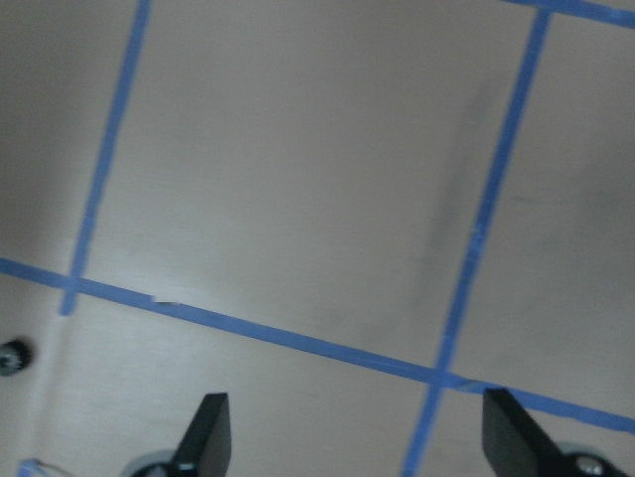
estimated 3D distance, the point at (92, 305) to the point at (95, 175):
8.5 cm
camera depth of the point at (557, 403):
29.6 cm
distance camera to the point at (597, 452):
29.7 cm
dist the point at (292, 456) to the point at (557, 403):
17.5 cm
